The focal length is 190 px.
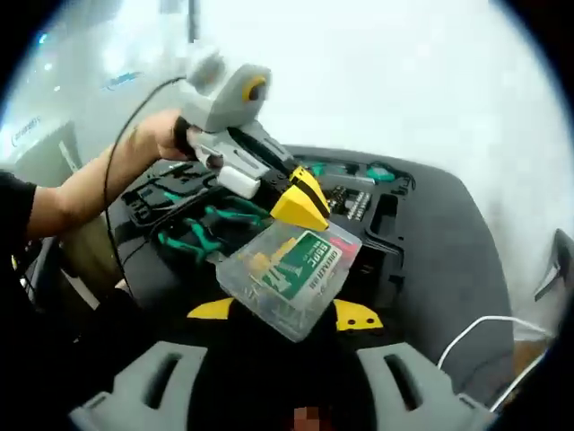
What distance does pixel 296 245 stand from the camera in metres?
0.148

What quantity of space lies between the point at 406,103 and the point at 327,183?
1.405 feet

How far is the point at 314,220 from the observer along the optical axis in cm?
16.0

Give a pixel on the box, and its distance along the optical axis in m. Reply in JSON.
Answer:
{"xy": [287, 269], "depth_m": 0.130}

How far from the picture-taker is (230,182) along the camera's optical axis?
0.149 meters

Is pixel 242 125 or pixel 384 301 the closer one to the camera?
pixel 384 301

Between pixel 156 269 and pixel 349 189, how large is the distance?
28.0 centimetres

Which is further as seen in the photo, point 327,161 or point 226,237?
point 327,161

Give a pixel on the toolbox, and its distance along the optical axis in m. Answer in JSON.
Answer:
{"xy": [395, 224], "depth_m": 0.180}

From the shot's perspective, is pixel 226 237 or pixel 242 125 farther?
pixel 226 237

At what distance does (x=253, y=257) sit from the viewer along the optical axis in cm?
13.3

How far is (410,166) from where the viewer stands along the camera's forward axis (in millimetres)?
430

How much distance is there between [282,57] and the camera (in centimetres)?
56.0

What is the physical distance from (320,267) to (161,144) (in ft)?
0.671

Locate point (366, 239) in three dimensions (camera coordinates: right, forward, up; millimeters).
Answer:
(79, 174, -24)

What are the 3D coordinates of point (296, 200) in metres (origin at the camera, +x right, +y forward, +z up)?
(0.008, 0.153, 0.012)

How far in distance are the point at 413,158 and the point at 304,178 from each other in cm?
51.6

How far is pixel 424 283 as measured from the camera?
133 millimetres

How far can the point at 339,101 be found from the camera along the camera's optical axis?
1.796 feet
